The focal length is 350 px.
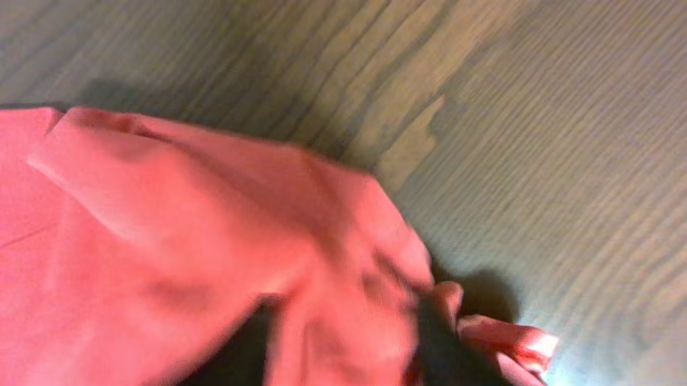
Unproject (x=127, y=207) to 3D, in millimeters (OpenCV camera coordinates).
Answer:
(-114, 9, 185)

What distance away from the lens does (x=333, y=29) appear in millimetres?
198

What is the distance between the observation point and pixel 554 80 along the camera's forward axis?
0.201m

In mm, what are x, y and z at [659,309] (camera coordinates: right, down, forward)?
(193, 71, 208)

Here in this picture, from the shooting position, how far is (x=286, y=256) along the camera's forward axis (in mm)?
185

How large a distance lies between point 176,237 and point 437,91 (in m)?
0.167

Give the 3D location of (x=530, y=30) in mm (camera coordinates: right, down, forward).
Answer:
(110, -93, 199)

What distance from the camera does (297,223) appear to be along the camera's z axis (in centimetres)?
18.9

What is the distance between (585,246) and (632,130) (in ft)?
0.240

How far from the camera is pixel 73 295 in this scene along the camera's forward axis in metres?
0.200

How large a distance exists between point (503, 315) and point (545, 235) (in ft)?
0.177

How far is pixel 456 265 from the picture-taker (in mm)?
205

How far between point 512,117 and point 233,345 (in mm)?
196

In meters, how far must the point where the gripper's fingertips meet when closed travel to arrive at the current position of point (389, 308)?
0.109

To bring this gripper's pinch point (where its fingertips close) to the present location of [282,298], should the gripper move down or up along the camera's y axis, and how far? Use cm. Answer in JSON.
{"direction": "down", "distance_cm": 2.4}

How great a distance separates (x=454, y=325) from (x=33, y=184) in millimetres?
255

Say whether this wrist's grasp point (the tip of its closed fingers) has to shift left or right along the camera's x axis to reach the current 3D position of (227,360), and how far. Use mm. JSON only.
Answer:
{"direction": "left", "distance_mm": 20}

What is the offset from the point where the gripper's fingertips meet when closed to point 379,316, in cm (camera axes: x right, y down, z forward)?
(2.2, 3.5, 10.0)

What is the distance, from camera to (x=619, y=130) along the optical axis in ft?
0.664

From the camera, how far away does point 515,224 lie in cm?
20.5

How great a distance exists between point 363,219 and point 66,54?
193 mm

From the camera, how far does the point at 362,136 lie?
20.1 cm
